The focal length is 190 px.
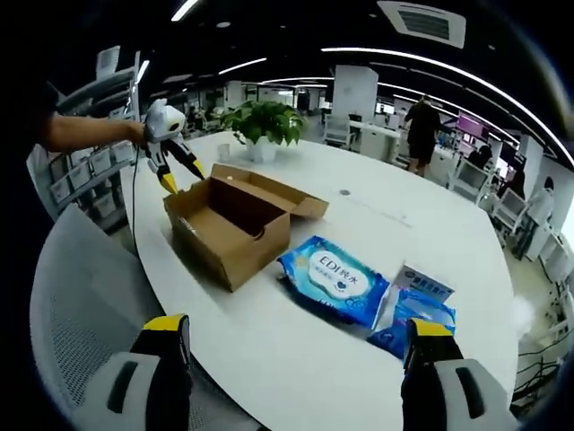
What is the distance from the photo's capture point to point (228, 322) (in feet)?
0.848

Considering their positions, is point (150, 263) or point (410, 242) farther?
point (410, 242)

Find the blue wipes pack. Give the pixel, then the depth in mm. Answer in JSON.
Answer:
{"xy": [334, 278], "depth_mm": 295}

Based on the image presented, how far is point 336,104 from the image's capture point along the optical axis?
4772 mm

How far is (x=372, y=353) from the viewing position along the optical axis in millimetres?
223

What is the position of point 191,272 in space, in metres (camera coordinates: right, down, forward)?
(-0.204, 0.083, 0.328)

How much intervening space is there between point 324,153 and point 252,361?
3.351ft

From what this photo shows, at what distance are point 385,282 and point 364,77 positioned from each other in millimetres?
6286

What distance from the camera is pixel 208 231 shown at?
42.4 cm

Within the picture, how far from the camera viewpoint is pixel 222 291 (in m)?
0.304

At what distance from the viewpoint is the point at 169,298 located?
10.80 inches

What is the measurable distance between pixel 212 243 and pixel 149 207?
0.358 metres

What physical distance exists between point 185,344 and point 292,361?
193 mm

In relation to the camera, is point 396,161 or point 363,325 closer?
point 363,325

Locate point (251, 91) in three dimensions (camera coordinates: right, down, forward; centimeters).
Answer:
(-146.4, -466.4, 498.6)

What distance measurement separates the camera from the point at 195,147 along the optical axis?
1180mm

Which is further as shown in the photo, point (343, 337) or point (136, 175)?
point (136, 175)

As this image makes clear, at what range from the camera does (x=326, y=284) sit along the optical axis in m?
0.288
